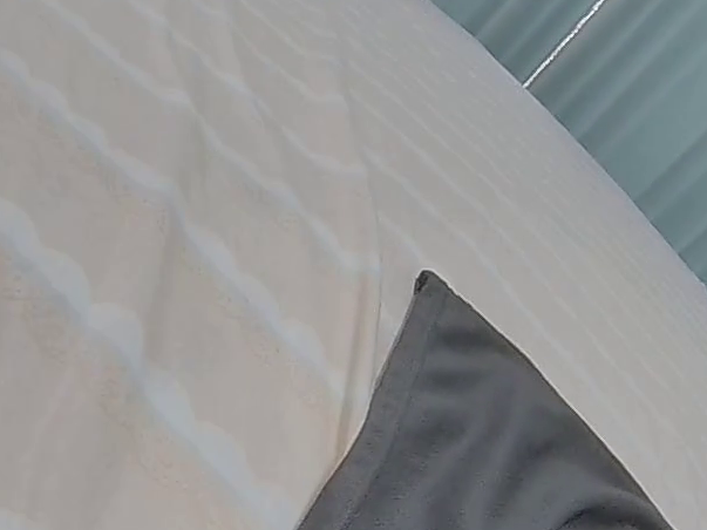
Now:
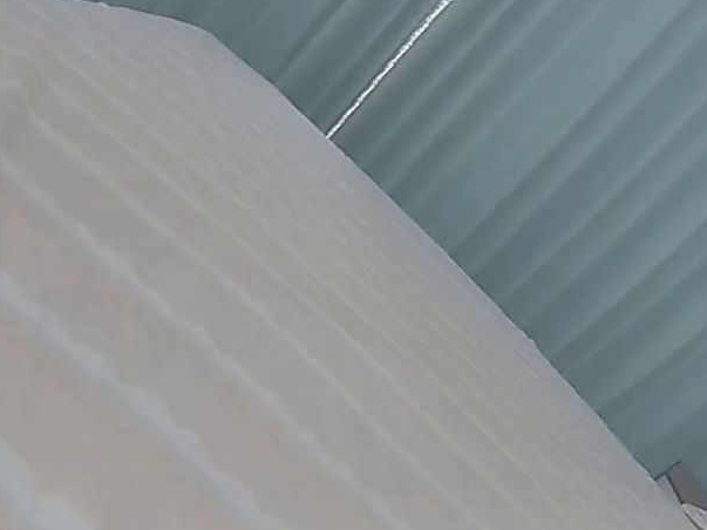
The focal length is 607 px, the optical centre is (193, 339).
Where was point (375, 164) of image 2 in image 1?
[567, 115]
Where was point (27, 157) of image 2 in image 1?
[359, 88]
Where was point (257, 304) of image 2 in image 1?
[504, 200]
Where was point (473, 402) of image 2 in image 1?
[649, 305]
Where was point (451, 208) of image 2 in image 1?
[634, 158]
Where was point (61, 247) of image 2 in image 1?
[397, 146]
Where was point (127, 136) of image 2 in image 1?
[401, 78]
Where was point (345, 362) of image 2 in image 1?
[561, 249]
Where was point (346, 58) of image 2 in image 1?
[538, 14]
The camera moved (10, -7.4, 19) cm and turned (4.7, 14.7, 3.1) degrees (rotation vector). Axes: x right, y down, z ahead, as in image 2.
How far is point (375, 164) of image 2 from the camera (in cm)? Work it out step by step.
Same point in image 1: (567, 115)
Lens distortion: too large to triangulate
Depth ≈ 138.4 cm
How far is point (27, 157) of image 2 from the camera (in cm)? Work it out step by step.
Same point in image 1: (359, 88)
Lens distortion: too large to triangulate
Depth ≈ 34.7 cm
